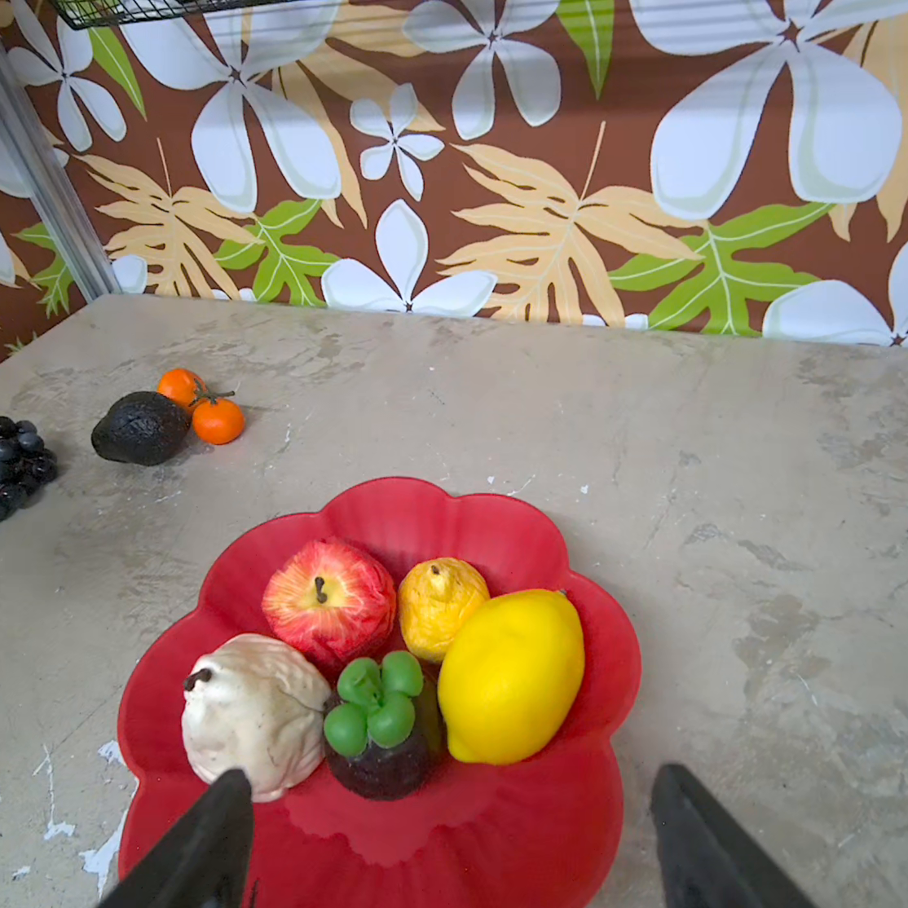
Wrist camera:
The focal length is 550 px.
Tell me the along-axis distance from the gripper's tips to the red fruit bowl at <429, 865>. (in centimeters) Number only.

8.9

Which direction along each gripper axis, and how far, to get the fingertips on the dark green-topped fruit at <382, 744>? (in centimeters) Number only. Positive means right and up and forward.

(-2.7, -11.8, 10.9)

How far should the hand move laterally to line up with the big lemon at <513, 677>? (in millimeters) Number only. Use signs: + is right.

32

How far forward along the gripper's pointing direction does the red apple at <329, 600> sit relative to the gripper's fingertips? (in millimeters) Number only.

169

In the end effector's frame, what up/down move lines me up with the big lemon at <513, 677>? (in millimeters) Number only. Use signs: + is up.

-97

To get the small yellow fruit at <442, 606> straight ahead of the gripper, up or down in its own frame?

down

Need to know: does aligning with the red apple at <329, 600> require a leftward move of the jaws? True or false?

true

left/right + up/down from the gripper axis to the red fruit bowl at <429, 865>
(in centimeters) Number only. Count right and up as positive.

(-0.6, -16.9)

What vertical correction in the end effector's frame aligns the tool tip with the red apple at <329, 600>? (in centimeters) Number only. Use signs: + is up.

-9.0

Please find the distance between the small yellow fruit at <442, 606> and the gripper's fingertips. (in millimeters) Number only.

203

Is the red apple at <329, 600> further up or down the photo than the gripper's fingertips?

up

